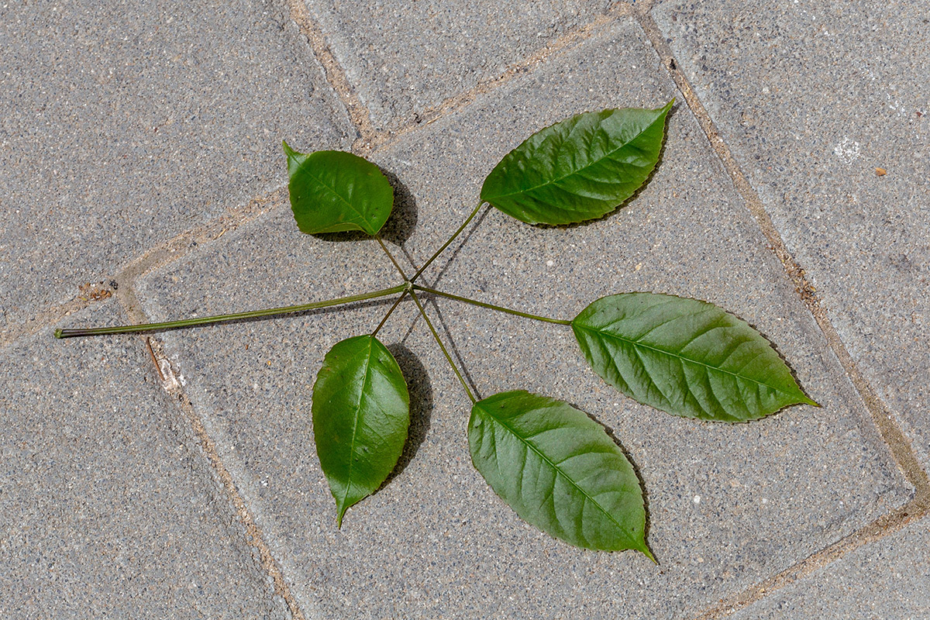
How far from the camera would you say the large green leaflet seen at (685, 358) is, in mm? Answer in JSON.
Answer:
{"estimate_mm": 323}
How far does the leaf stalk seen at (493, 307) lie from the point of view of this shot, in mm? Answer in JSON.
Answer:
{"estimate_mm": 339}
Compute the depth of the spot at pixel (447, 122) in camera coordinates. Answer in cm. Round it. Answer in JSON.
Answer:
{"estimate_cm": 36}
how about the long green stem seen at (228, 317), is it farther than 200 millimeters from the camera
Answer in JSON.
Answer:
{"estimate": true}
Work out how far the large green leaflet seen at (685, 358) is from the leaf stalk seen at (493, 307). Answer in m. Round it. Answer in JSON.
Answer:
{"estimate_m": 0.07}
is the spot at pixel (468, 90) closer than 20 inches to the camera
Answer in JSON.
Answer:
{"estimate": true}
